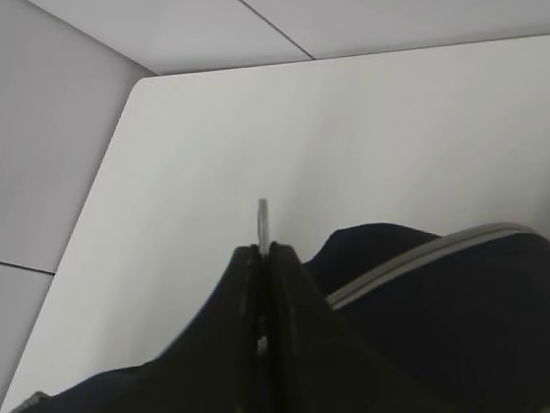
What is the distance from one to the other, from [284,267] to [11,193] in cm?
71.3

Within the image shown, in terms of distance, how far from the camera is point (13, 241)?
2.351 feet

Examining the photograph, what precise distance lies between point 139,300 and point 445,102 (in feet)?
1.303

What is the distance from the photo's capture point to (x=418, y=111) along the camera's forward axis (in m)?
0.354

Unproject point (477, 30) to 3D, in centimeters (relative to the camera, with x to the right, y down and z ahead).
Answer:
(14.0, -12.2, 33.2)

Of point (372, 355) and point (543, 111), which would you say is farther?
point (543, 111)

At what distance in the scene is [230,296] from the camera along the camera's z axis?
9.2cm

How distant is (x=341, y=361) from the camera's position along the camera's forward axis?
0.239 ft

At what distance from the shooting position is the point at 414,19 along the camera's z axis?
0.344 metres

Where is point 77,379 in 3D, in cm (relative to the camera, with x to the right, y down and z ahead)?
(-24.2, 21.1, 60.7)

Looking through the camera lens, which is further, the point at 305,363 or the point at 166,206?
the point at 166,206

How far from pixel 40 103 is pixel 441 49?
588 millimetres

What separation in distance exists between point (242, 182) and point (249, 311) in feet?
1.322

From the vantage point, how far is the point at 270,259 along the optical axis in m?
0.108

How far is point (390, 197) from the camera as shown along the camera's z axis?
35.0cm

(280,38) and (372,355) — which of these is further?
(280,38)

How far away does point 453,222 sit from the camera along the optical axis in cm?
30.9

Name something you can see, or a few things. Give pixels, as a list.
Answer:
- grey zipper [423,260]
